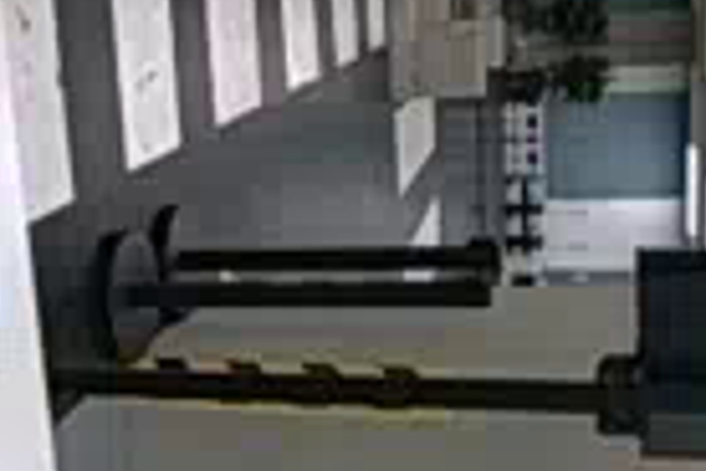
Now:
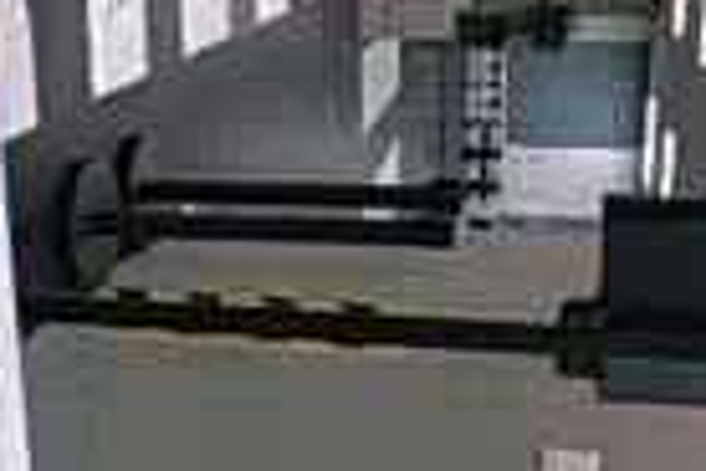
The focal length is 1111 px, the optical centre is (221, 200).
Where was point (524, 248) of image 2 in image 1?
[561, 305]
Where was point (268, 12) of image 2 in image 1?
[299, 79]
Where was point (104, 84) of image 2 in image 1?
[138, 158]
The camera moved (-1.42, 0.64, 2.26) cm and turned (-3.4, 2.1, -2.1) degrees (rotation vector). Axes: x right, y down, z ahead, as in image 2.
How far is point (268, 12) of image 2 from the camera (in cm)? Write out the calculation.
Match in image 1: (299, 79)
Lens distortion: small
Without the rotation = (299, 79) rotated by (3.4, -2.1, 2.1) degrees = (264, 14)
Shift in x = 264 - 268 = -4 px, too small to triangulate
Depth ≈ 452.4 cm
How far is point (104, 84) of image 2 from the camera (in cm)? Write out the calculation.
Match in image 1: (138, 158)
Lens distortion: small
Without the rotation = (138, 158) rotated by (3.4, -2.1, 2.1) degrees = (99, 88)
Shift in x = 99 - 104 = -5 px, too small to triangulate
Depth ≈ 285.4 cm
